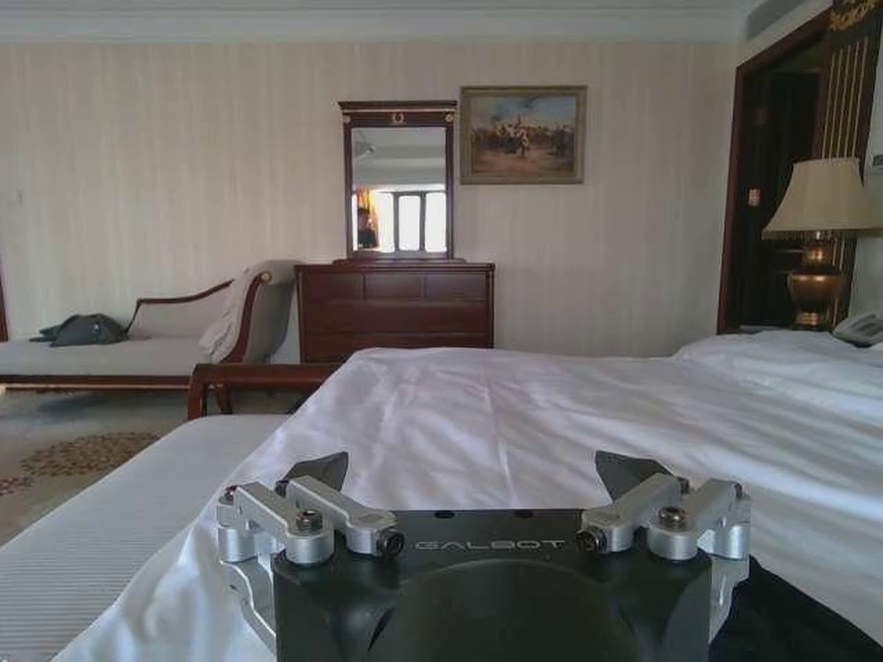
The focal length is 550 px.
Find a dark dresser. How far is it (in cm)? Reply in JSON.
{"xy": [356, 304], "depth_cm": 313.6}
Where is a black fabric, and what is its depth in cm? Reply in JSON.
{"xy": [80, 330], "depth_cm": 331.6}
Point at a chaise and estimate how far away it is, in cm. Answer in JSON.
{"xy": [235, 323], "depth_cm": 292.2}
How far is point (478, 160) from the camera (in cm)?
346.5
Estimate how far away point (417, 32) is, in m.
3.363
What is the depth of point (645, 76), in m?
3.407
